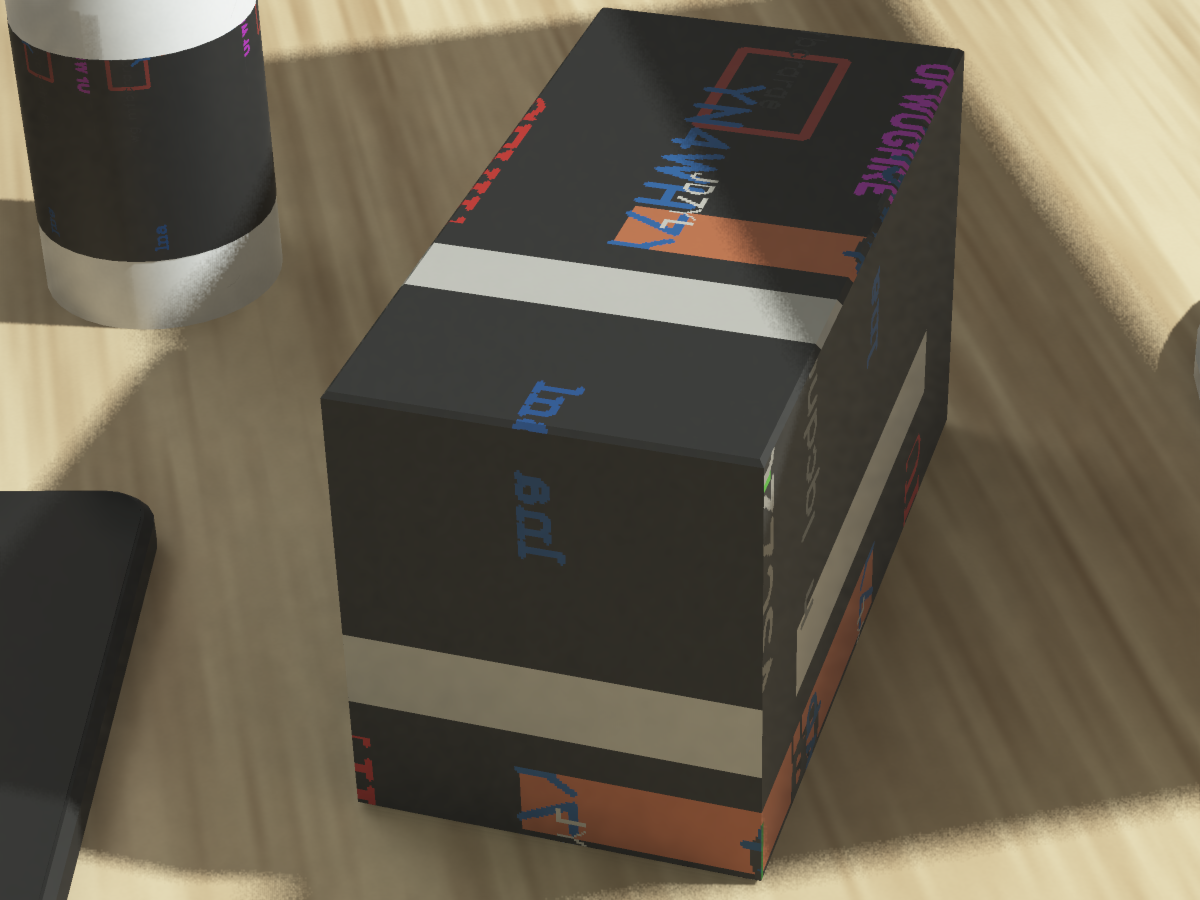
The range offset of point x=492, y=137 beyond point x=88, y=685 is 164 mm.
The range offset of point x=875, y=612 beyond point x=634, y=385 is 79 mm.
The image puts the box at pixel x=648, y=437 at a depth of 397 mm.
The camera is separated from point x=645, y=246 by 440 mm.
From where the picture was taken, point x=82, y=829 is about 443 mm away.
